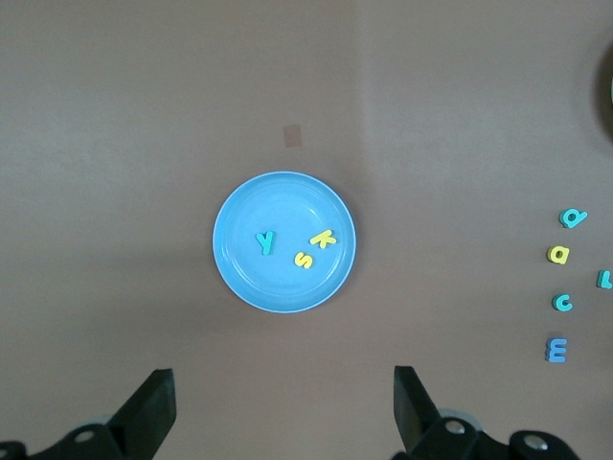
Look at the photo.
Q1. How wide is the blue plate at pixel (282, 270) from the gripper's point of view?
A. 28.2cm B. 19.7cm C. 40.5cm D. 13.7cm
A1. B. 19.7cm

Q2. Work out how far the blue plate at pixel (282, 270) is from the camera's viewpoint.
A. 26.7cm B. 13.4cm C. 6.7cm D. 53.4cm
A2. D. 53.4cm

